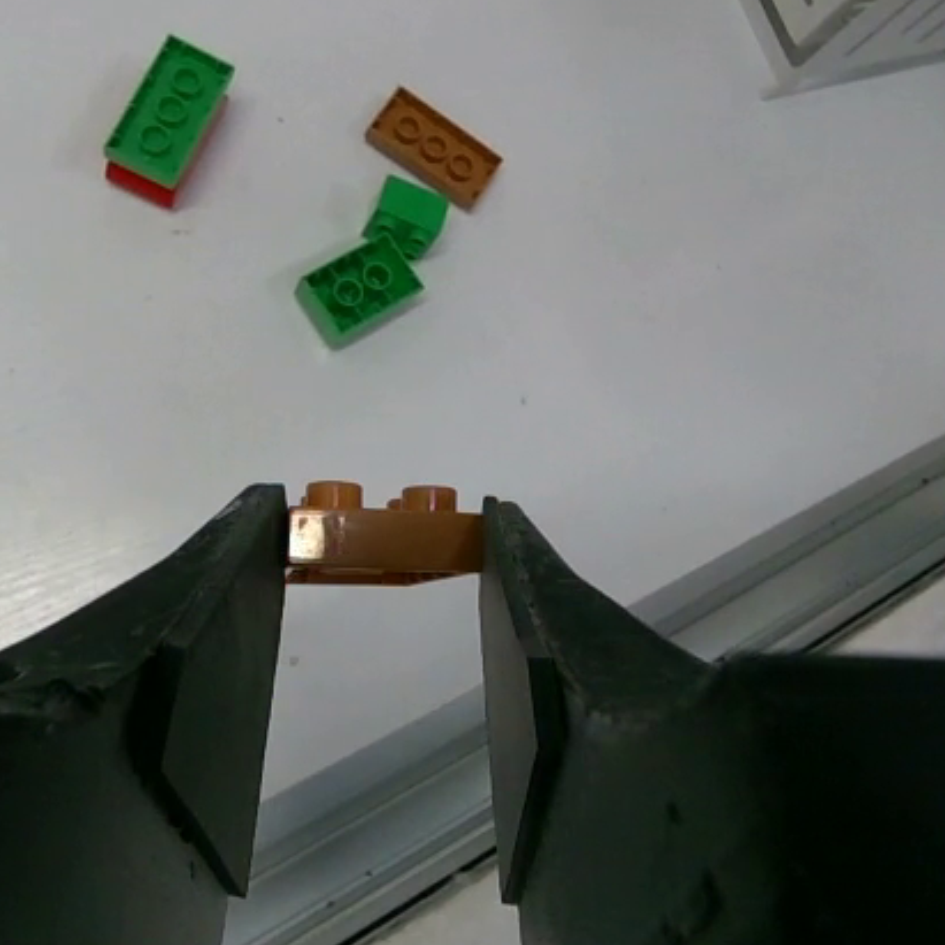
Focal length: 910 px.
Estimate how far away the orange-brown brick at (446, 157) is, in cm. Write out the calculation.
Real size ≈ 6.3 cm
Opposite edges: (381, 111), (486, 186)
Size in the image = sqrt((486 - 381)^2 + (186 - 111)^2) = 129 px
Distance from the camera = focal length * real size / size in the image = 910 * 6.3 / 129 = 44.4 cm
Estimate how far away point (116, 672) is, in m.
0.07
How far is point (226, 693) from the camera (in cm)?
9.7
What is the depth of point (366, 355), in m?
0.42
